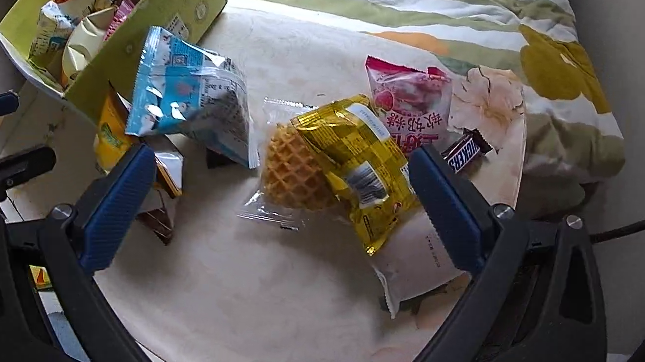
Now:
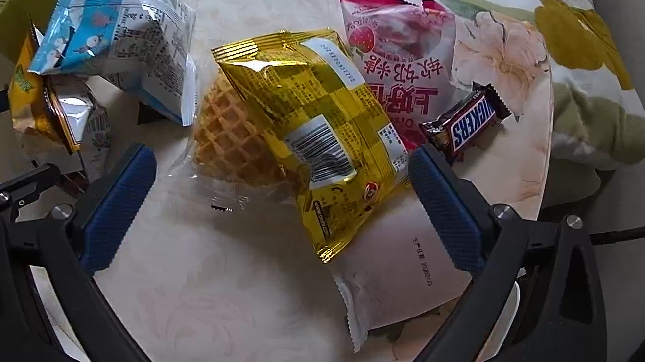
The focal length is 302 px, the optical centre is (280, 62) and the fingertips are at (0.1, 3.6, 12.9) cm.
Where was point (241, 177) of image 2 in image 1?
[304, 204]
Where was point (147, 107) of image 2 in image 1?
[220, 155]
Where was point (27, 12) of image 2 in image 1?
[107, 77]
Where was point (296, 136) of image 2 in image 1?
[351, 176]
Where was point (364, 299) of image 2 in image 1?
[396, 280]
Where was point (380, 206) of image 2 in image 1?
[402, 217]
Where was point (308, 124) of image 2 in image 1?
[359, 167]
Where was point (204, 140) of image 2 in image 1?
[274, 179]
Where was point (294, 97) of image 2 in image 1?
[348, 150]
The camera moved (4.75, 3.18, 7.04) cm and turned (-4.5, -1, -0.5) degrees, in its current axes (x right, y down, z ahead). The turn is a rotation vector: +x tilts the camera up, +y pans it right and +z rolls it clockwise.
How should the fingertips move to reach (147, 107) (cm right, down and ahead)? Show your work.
Match in image 1: (220, 155)
Lens distortion: too large to triangulate
Depth: about 22.9 cm
Right of the camera: about -10.9 cm
Down from the camera: about 3.7 cm
Offset = (right, down, depth) - fingertips = (-10.9, 3.7, 22.9) - (0.1, 3.6, 12.9) = (-11.0, 0.1, 10.0) cm
Between the fingers? no
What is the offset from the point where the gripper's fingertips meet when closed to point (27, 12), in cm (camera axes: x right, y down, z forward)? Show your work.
Match in image 1: (107, 77)
Lens distortion: too large to triangulate
Depth: about 18.1 cm
Right of the camera: about -20.9 cm
Down from the camera: about -4.1 cm
Offset = (right, down, depth) - fingertips = (-20.9, -4.1, 18.1) - (0.1, 3.6, 12.9) = (-21.0, -7.7, 5.2) cm
Between the fingers? no
